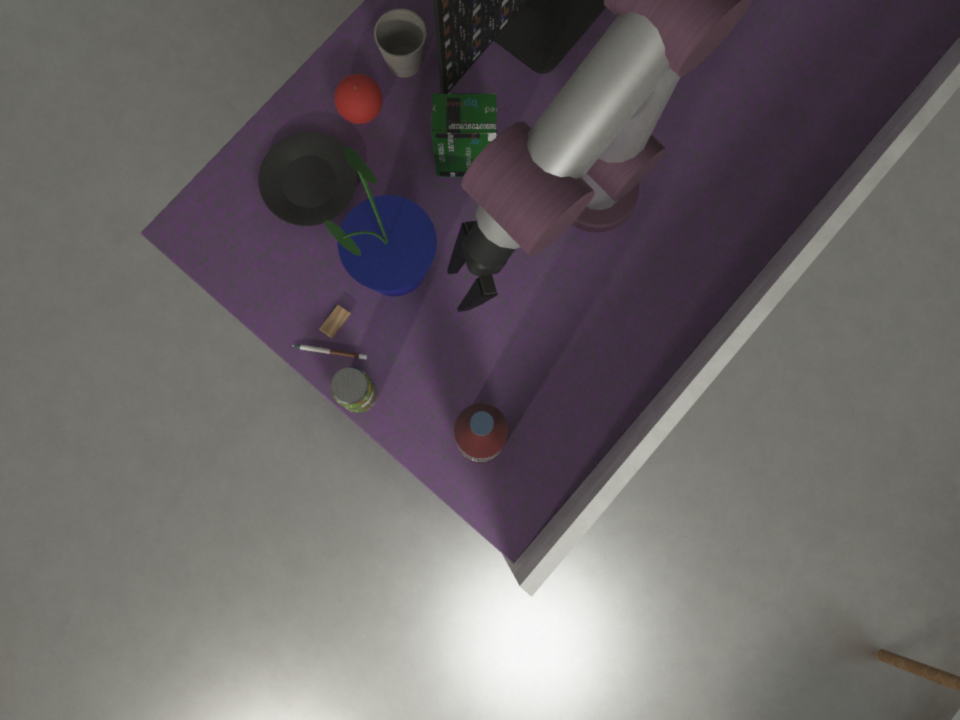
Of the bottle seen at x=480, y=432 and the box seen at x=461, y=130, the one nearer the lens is the bottle.
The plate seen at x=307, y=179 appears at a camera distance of 1.5m.
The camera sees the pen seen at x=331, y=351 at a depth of 1.5m.
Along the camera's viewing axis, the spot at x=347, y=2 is 2.4m out.
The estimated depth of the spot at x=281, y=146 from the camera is 1.5m.
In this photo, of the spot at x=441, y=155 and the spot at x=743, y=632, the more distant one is the spot at x=743, y=632.
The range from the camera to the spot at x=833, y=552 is 2.2m.
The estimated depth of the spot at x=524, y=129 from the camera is 1.0m.
